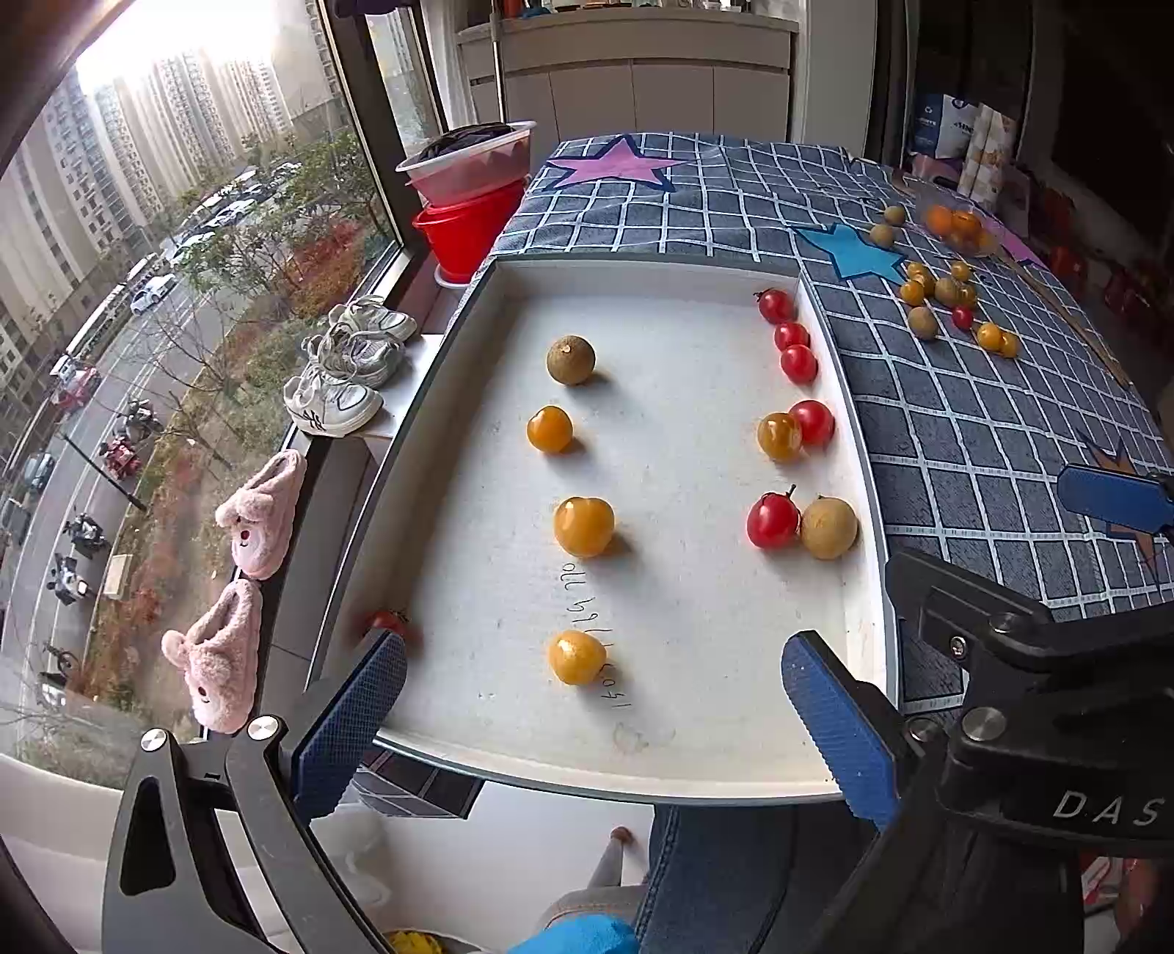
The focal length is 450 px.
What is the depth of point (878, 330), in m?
0.260
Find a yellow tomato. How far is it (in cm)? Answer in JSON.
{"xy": [780, 437], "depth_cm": 19.3}
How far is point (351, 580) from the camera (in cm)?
16.4
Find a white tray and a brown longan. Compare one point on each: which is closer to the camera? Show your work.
White tray: at (661, 764), depth ≈ 14.4 cm
Brown longan: at (571, 360), depth ≈ 22.7 cm
Comparison: 14.4 < 22.7
Closer to the camera: white tray
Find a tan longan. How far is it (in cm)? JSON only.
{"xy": [830, 527], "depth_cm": 16.3}
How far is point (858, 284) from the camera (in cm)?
29.3
